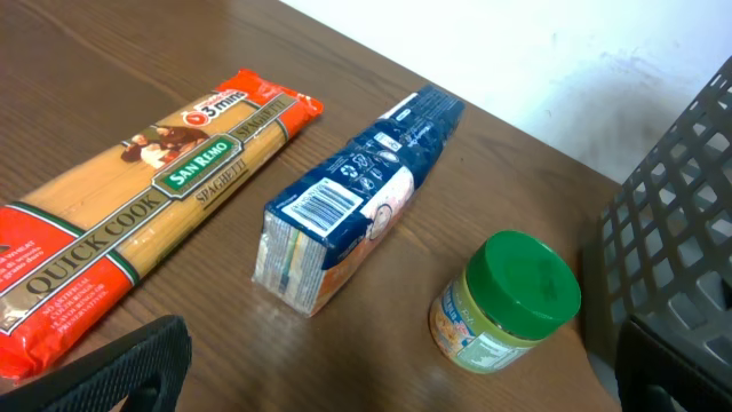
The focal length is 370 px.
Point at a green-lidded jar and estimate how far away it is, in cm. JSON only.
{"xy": [509, 301], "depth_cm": 21.1}
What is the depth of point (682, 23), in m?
0.428
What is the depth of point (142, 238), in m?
0.222
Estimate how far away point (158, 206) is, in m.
0.237
